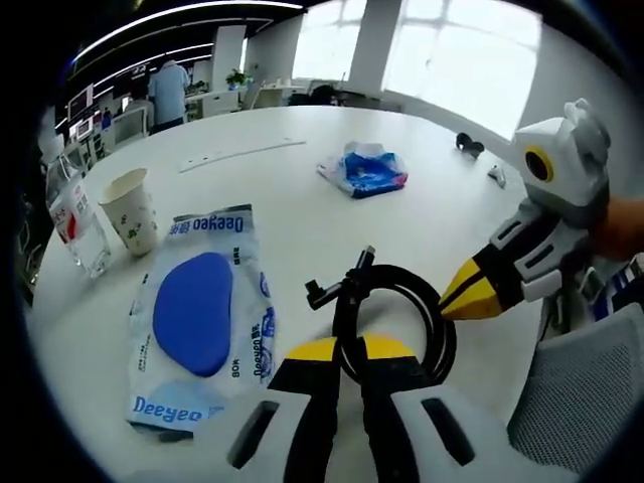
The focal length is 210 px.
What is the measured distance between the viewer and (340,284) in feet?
0.459

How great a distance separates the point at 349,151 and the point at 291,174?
0.329 feet

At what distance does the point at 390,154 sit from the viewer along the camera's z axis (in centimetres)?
35.8

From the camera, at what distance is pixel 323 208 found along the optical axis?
0.879 ft

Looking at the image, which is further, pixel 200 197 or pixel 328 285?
pixel 200 197

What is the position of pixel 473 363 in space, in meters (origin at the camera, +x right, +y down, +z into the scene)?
(0.120, 0.106, 0.147)

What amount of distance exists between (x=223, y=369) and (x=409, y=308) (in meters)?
0.162

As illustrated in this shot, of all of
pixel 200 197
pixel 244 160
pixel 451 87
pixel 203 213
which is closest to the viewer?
pixel 203 213

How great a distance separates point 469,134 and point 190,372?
8.161ft

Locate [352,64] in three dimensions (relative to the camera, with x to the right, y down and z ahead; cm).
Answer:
(14.3, -264.2, 222.6)

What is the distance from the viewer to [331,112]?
2.732 ft

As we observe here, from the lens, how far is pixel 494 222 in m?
0.349

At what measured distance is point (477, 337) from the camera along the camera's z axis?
16.7 cm

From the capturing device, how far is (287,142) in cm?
43.9

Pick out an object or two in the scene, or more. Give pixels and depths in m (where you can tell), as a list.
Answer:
- paper cup [129, 209]
- large round white table [303, 191]: 0.291 m
- water bottle [72, 221]
- person [166, 89]

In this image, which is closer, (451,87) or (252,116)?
(252,116)

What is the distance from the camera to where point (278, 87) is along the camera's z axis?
239.5cm

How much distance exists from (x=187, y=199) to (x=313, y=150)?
0.899 ft
